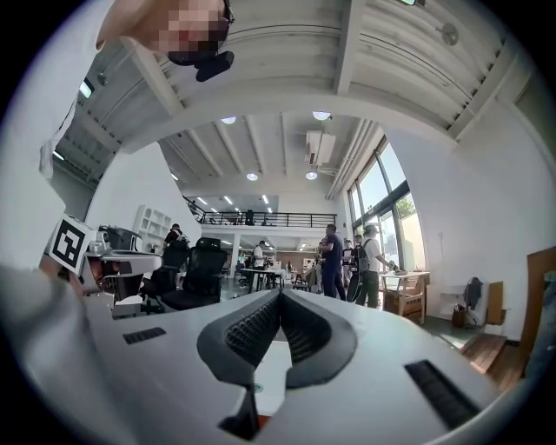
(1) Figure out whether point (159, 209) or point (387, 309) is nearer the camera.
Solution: Point (387, 309).
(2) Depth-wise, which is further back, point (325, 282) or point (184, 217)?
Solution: Point (184, 217).
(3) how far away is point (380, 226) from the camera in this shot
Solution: 13.4 feet.
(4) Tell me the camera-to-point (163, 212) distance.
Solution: 11.4 feet.
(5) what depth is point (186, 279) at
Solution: 5.0 feet.
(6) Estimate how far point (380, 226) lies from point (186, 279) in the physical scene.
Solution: 18.5 feet.
